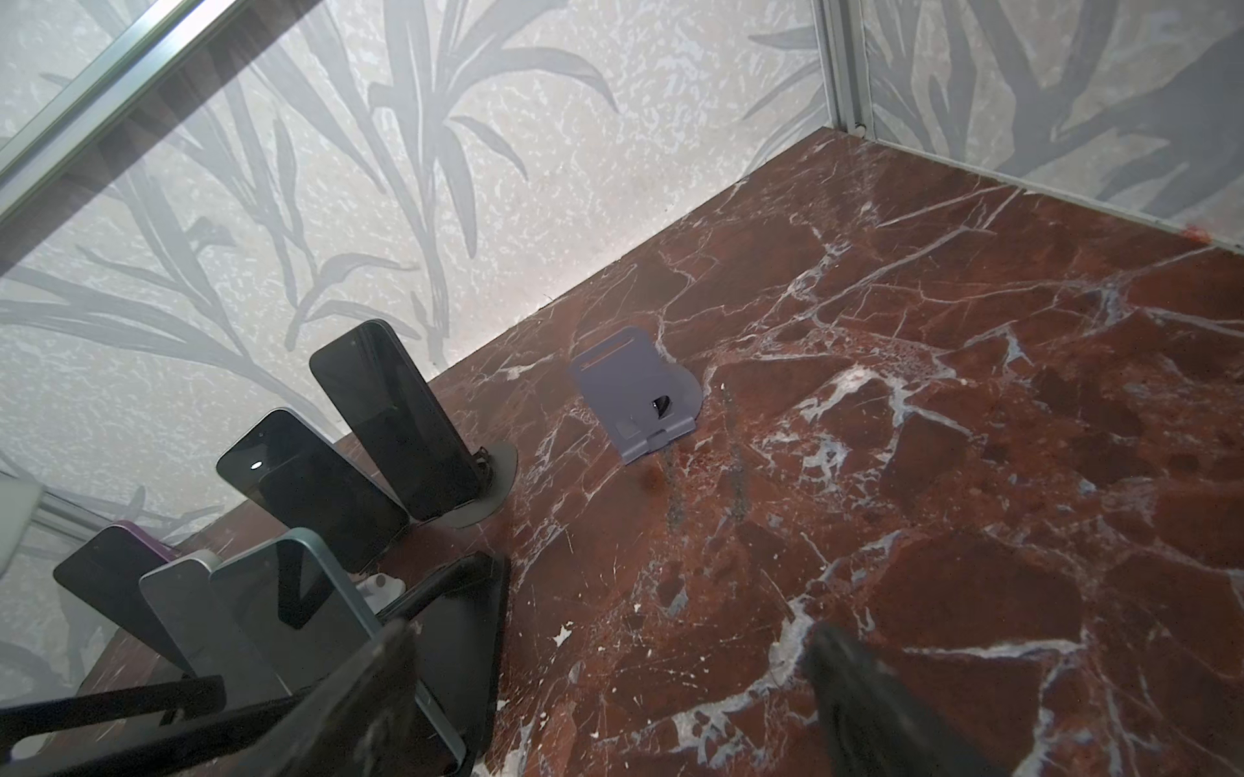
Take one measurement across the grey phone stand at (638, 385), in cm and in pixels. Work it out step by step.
True size ≈ 8.4 cm
Edge pixels: (609, 337), (671, 440)
Size in pixels = √((671 − 609)² + (440 − 337)²) = 120 px
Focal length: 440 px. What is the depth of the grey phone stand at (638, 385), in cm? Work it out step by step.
Depth = focal length × true size ÷ size in pixels = 440 × 8.4 ÷ 120 = 30.8 cm
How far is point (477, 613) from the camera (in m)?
0.305
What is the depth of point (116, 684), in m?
0.515
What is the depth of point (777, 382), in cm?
31.0
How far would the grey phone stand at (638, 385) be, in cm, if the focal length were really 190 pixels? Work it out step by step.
Depth = focal length × true size ÷ size in pixels = 190 × 8.4 ÷ 120 = 13.3 cm
